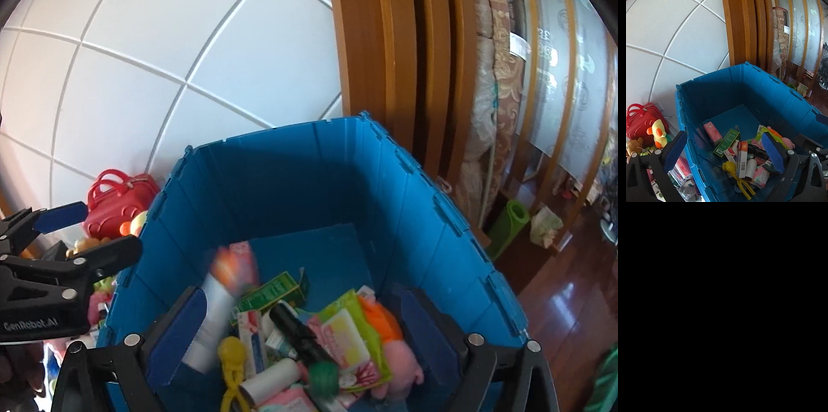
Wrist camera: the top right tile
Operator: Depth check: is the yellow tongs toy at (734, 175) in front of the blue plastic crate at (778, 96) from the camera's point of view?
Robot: yes
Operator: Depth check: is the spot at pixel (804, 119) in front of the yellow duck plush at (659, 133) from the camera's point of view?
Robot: yes
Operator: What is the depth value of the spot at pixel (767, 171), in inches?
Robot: That's 11.3 in.
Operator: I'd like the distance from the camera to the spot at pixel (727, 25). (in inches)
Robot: Its depth is about 19.3 in.
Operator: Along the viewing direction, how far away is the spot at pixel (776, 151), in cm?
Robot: Around 7.2 cm.
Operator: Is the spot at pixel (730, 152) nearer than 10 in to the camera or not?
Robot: no
